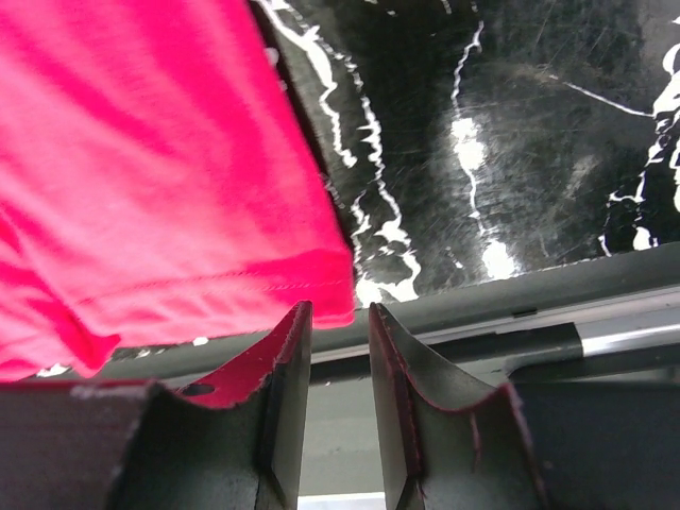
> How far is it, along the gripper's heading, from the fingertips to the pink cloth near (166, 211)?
around 2.9cm
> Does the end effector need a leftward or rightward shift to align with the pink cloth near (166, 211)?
left
